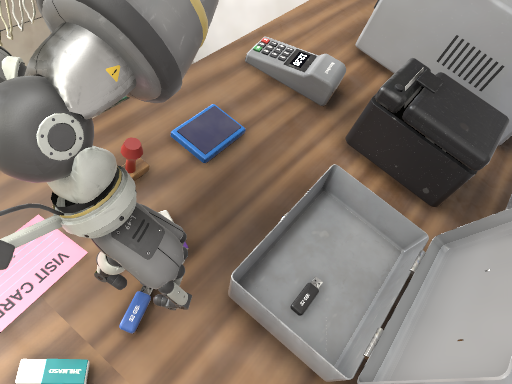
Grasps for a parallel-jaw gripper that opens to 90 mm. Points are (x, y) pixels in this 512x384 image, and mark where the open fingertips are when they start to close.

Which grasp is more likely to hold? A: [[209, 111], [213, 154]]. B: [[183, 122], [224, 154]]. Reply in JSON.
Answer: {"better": "B", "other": "too_narrow"}

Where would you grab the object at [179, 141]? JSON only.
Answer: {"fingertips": [[187, 116], [231, 151]]}

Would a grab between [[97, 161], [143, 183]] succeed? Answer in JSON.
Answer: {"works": false, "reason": "slips"}

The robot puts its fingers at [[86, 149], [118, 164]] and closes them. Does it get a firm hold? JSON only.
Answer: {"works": false, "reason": "finger_hits_object"}

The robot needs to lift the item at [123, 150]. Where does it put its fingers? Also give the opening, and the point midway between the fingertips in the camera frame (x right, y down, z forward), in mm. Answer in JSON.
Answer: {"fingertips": [[111, 158], [150, 162]], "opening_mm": 48, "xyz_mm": [-159, -40, 545]}

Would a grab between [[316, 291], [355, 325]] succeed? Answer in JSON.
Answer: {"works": false, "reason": "finger_hits_object"}

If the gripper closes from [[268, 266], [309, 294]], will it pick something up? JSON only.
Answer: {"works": false, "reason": "finger_hits_object"}

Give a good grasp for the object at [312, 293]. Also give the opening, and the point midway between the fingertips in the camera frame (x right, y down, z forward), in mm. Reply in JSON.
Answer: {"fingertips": [[294, 284], [320, 306]], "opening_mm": 42, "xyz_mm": [65, 130, 540]}

